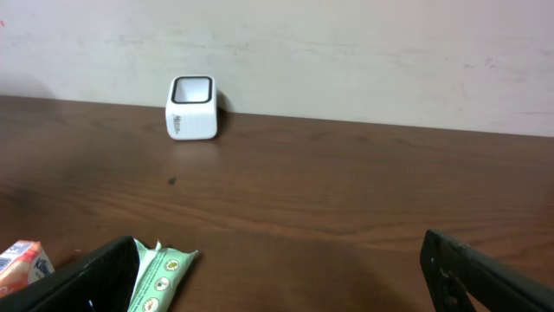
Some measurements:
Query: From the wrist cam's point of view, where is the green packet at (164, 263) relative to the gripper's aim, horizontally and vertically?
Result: Left 0.101m, then down 0.125m
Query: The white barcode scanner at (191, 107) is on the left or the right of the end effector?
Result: Left
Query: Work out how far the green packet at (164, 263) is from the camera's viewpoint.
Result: ~0.255m
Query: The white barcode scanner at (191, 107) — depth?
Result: ~0.487m
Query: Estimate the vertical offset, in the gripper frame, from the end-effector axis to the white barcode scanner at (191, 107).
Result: Down 0.056m
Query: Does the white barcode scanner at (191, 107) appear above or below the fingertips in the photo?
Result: Above
